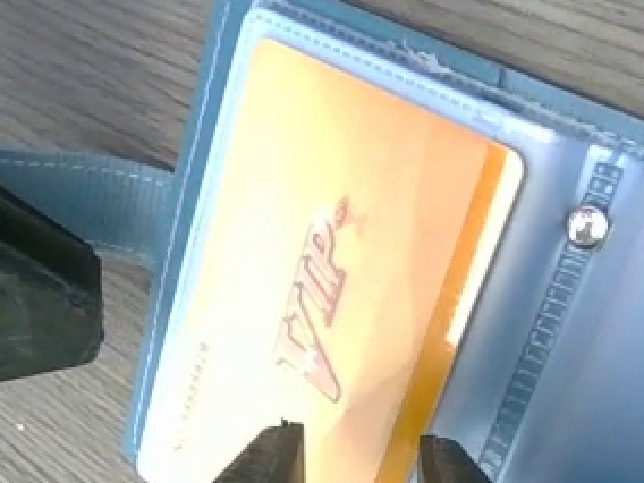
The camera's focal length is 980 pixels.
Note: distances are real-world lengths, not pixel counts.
| straight-line distance the spot at (416, 289) to the spot at (243, 164) | 4 centimetres |
| straight-line distance the spot at (171, 261) to the spot at (289, 445) | 6 centimetres |
| straight-line distance the spot at (316, 130) to the spot at (91, 225) | 6 centimetres |
| proximity winner the spot at (416, 289) vs the spot at (171, 261) | the spot at (416, 289) |
| camera-nearest of the spot at (289, 445) and the spot at (316, 130) | the spot at (289, 445) |
| depth reading for the spot at (243, 164) | 17 centimetres |
| closest to lens, the spot at (91, 225) or the spot at (384, 28) | the spot at (384, 28) |
